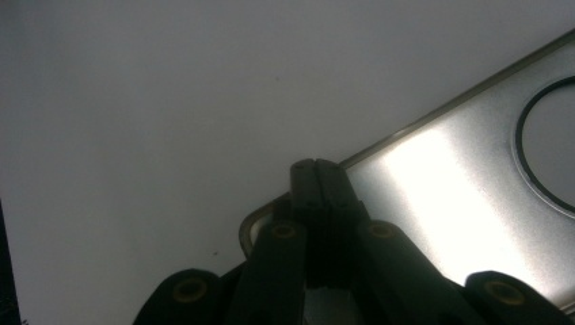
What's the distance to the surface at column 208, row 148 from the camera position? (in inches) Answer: 5.2 inches.
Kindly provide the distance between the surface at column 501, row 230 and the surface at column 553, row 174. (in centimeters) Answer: 2.9 centimeters.
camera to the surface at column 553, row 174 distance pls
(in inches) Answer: 4.2 inches.
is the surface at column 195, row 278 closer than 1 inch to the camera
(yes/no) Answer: No.
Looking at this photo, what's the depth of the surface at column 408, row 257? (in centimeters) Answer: 6.1 centimeters.
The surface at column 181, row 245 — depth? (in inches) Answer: 4.9 inches.
